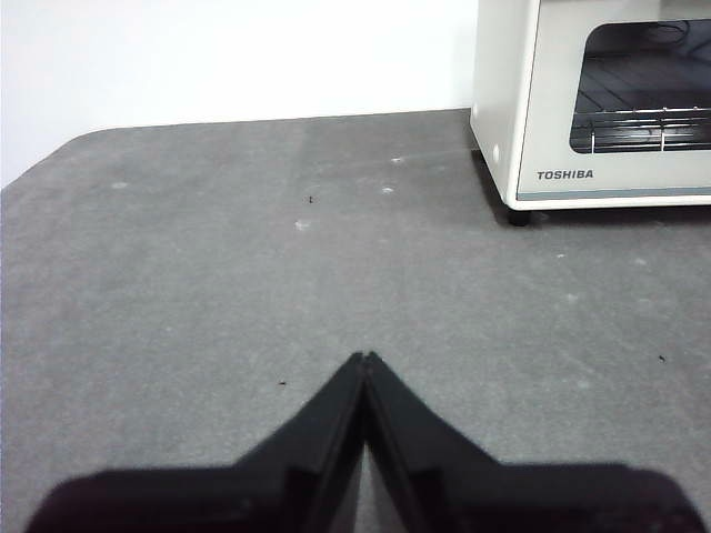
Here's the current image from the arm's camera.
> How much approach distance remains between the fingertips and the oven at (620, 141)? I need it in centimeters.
27.1 cm.
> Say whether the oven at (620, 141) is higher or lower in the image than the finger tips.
The oven at (620, 141) is higher in the image.
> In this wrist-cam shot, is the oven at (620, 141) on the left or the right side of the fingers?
Hmm, right.
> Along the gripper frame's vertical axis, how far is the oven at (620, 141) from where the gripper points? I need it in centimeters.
You'd move 2.8 cm up.
